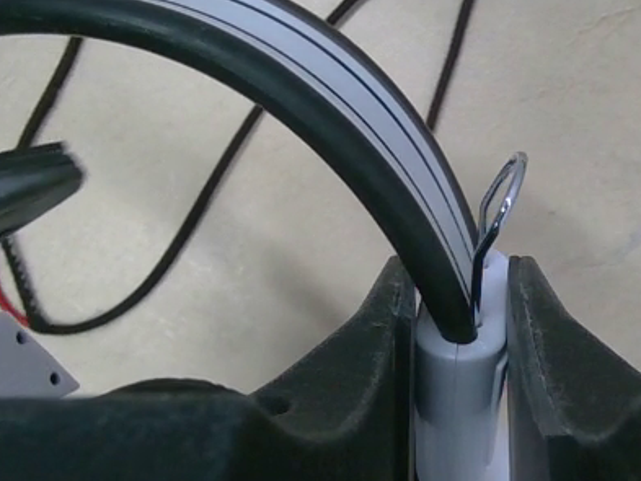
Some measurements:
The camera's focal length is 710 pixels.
Of point (627,281) and point (397,320), the more remote from the camera is point (627,281).
Of point (442,93) and point (322,369), the more remote from the camera is point (442,93).
Of point (304,173) and point (428,292), the more remote from the camera is point (304,173).
A straight line from point (428,292) to point (123,62) would be 24.9cm long.
Measured from the camera, point (123,62) is 33.4cm away.
The straight-line distance between point (304,173) and point (322,369) is 23.2cm.
